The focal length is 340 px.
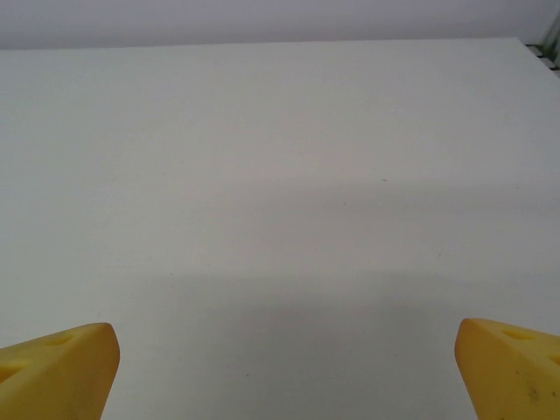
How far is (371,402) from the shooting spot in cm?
15.6

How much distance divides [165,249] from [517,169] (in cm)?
26.5

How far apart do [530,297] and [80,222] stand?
28.6 cm

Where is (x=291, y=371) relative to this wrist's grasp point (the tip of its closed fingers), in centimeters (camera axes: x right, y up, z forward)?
(0.4, -4.3, 7.2)

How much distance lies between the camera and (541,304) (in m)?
0.186

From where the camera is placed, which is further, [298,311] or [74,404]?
[298,311]

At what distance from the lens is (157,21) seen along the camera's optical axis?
420 millimetres

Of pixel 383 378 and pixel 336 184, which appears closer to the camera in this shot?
pixel 383 378

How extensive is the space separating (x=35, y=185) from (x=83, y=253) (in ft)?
0.296

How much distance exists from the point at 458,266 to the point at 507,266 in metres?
0.029

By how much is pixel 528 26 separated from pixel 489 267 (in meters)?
0.402

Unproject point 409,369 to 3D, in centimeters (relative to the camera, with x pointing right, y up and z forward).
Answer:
(6.2, -7.8, 16.5)

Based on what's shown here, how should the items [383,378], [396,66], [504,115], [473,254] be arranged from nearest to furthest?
1. [383,378]
2. [473,254]
3. [504,115]
4. [396,66]

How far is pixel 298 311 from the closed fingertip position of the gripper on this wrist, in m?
0.095

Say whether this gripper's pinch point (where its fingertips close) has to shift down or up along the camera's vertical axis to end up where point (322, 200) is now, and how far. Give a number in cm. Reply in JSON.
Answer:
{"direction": "up", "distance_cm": 4.2}

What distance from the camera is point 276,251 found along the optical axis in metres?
0.215

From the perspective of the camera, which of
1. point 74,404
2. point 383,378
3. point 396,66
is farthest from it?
point 396,66

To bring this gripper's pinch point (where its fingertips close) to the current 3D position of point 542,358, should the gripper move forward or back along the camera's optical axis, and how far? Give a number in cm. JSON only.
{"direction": "back", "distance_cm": 2.4}

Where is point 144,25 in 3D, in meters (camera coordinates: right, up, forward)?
(-0.172, 0.230, 0.424)

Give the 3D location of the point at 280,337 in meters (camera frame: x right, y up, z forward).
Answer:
(-0.001, -0.067, 0.178)

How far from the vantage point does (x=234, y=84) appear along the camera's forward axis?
0.358 metres

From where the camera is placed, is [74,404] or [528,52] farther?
[528,52]

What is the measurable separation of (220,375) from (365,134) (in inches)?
8.58

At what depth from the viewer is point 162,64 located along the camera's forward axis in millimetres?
393

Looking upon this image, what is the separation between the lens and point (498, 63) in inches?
14.85

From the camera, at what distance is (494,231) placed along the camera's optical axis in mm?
219

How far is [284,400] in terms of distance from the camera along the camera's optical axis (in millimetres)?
158
